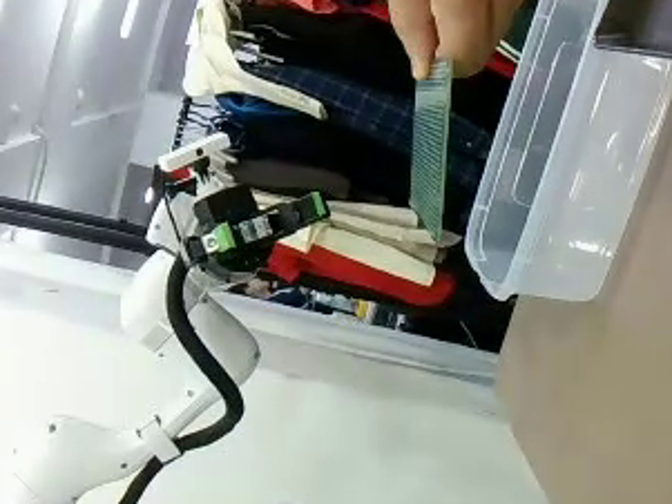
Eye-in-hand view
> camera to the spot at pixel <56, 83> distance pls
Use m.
4.30
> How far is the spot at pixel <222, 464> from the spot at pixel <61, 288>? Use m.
0.65
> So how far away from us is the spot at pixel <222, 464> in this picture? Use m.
2.00
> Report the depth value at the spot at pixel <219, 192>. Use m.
0.83
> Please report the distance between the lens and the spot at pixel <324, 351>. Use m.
2.17
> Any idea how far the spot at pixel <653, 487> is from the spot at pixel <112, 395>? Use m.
1.64
